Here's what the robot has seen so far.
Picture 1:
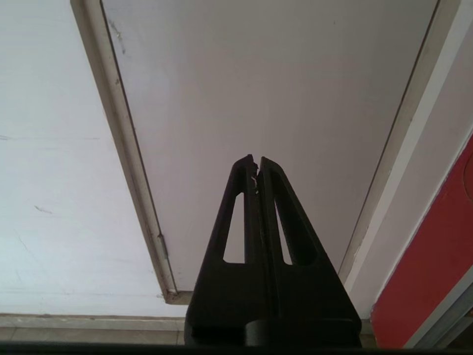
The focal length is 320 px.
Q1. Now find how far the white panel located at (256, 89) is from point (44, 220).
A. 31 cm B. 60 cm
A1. B. 60 cm

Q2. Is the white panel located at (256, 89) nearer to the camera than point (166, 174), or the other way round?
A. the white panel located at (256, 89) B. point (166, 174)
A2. A. the white panel located at (256, 89)

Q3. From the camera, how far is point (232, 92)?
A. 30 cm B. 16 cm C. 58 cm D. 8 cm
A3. C. 58 cm

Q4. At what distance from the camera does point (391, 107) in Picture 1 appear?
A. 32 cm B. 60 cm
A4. B. 60 cm

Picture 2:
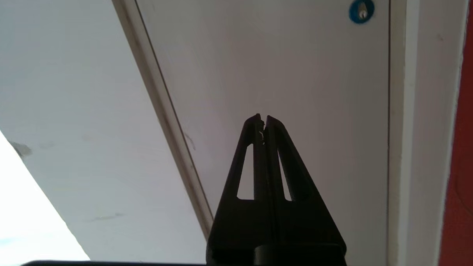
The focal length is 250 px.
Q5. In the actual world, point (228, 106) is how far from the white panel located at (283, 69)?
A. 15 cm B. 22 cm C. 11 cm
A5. A. 15 cm

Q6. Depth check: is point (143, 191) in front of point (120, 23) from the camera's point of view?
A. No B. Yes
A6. A. No

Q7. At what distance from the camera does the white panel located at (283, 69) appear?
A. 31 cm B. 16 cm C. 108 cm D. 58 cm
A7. D. 58 cm

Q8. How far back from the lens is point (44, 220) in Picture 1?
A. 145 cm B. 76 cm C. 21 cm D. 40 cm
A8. B. 76 cm

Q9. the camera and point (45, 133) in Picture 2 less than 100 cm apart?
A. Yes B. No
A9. A. Yes

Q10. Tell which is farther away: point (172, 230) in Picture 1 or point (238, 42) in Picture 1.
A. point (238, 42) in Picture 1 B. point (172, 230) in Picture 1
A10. B. point (172, 230) in Picture 1

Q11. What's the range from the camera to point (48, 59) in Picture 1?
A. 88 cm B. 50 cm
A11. B. 50 cm

